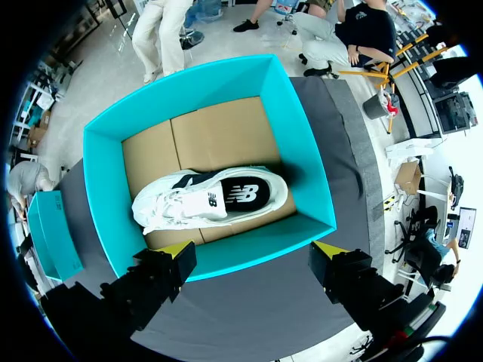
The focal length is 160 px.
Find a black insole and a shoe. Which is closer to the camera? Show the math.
Black insole: at (245, 194), depth ≈ 27.7 cm
Shoe: at (186, 199), depth ≈ 21.8 cm
Depths: 21.8 < 27.7
Closer: shoe
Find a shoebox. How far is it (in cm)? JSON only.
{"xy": [220, 115], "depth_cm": 31.2}
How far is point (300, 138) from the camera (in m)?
0.227
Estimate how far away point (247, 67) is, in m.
0.210
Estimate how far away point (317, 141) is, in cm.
35.1
